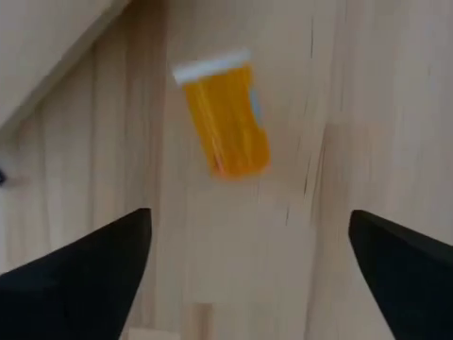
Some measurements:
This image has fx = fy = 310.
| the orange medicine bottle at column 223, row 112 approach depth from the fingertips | 4 inches |
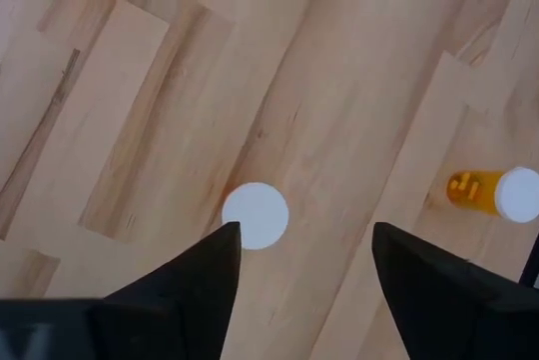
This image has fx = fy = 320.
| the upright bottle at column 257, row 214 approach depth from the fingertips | 4 inches |
